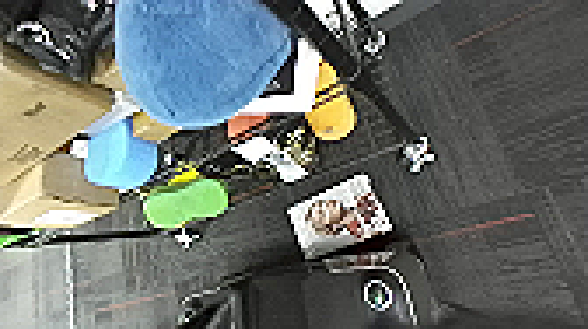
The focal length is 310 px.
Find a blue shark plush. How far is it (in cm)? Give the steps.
Location: (204, 47)
Opposite edges: (120, 64), (281, 64)
Size in pixels = 281 - 120 = 161 px
True size ~ 13.6 cm
Distance = focal length * true size / size in pixels = 310 * 13.6 / 161 = 26.2 cm
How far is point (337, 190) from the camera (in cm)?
92.7
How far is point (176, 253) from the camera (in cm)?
130.9
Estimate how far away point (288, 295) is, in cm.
76.1
